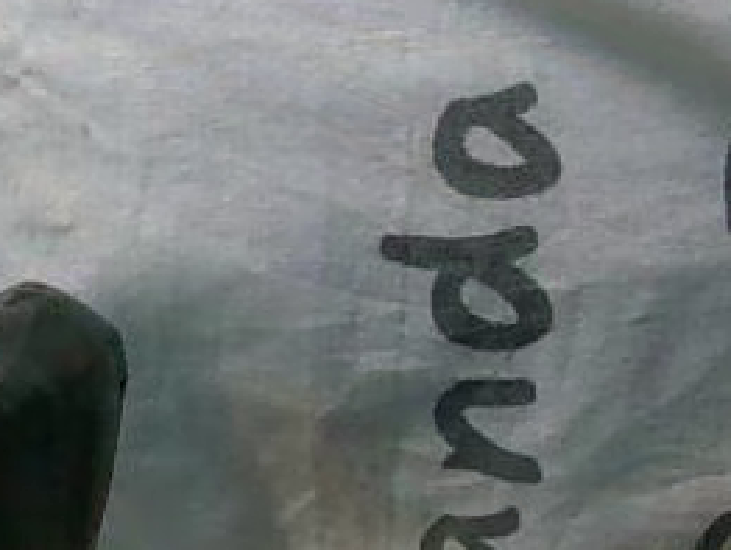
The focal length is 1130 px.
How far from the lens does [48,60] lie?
0.165 m

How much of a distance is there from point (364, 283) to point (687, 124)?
0.045 metres

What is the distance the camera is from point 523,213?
0.141 m

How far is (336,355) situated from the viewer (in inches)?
5.94

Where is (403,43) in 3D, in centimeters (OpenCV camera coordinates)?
(0.5, -3.0, 14.6)

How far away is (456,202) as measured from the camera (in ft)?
0.470

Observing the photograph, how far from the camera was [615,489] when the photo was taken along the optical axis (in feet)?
0.476

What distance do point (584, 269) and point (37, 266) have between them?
0.249 feet

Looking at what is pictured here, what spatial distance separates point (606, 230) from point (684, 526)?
40 millimetres

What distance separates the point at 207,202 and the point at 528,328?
4.6cm

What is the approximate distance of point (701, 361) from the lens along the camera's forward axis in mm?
137

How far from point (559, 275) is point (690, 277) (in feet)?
0.052

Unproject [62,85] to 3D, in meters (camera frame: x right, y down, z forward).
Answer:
(-0.042, -0.027, 0.162)

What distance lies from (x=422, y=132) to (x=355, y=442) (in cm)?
4.3

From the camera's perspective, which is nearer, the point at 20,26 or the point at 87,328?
the point at 87,328

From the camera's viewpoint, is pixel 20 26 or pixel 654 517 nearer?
pixel 654 517

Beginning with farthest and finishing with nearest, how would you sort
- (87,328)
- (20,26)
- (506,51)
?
1. (20,26)
2. (506,51)
3. (87,328)

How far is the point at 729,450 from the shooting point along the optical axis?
0.459 feet

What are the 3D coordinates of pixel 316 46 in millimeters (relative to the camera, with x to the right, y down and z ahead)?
(-6, -30, 149)

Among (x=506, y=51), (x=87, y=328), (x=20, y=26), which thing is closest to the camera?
(x=87, y=328)

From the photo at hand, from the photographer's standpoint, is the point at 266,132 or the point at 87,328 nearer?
the point at 87,328

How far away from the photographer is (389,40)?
146 mm

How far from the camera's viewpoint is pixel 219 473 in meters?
0.164
